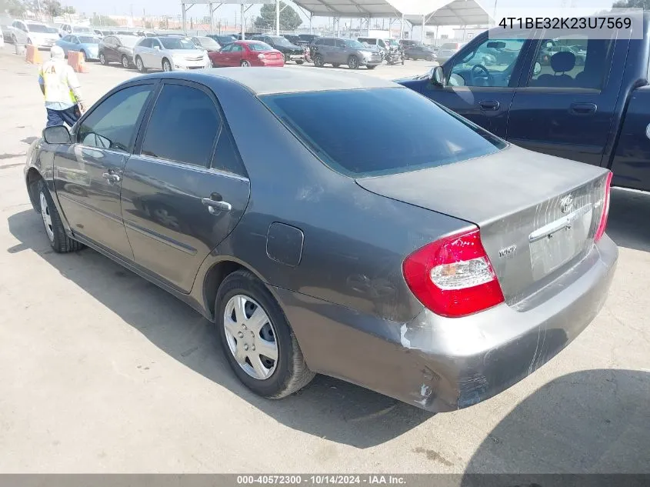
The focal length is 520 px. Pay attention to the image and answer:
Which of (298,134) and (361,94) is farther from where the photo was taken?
(361,94)

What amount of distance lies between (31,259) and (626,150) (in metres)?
5.34

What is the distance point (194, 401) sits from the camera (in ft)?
9.17

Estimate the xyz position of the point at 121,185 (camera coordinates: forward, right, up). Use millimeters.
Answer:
(3414, -1322, 376)

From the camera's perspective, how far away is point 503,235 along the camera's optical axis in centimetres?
206

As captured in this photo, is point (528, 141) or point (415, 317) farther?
point (528, 141)

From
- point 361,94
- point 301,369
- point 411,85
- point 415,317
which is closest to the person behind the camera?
point 415,317

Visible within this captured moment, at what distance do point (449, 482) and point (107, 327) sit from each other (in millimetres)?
2405

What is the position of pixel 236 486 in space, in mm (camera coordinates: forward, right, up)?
(2273, -384, -1054)

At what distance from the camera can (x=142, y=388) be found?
289cm

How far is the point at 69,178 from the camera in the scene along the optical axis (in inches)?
159

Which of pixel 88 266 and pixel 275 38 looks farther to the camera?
pixel 275 38

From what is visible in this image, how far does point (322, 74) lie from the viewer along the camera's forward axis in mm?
3447

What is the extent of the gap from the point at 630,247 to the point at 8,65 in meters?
28.2

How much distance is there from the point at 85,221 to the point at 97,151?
0.60 m

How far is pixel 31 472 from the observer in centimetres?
234

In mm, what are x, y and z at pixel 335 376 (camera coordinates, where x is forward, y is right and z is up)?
(2373, 49, -602)

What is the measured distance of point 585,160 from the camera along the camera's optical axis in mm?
4844

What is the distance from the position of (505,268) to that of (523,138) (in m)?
3.48

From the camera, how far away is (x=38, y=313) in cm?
369

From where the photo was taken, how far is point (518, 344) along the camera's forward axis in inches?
82.8

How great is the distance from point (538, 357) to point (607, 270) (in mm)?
767

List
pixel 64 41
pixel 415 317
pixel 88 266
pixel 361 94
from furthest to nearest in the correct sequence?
pixel 64 41, pixel 88 266, pixel 361 94, pixel 415 317
